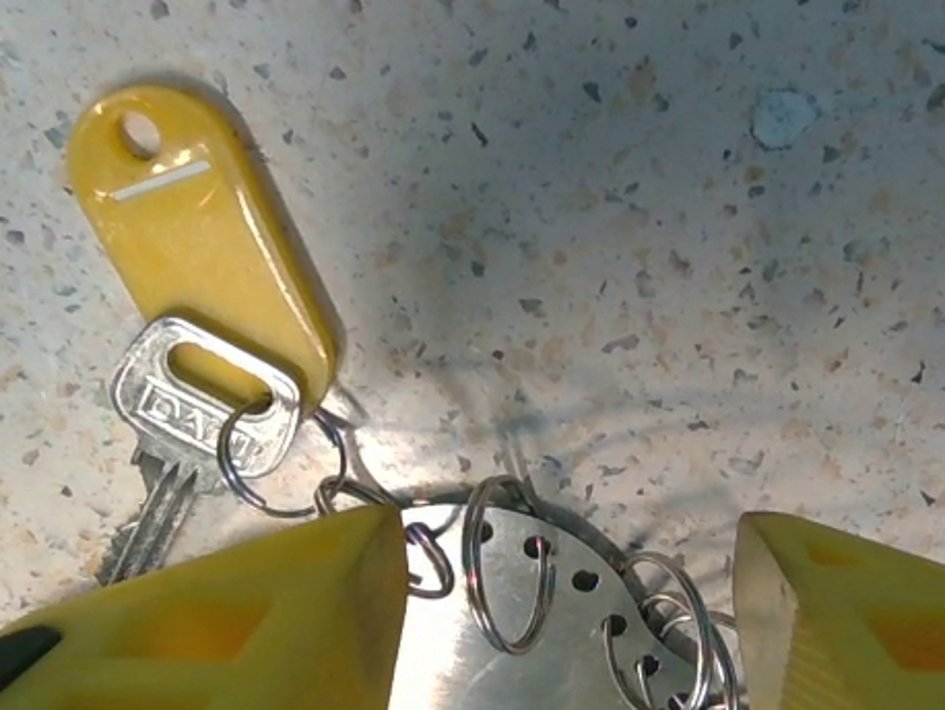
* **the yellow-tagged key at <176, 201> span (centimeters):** 4
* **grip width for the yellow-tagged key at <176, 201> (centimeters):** 2
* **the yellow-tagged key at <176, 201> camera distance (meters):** 0.10
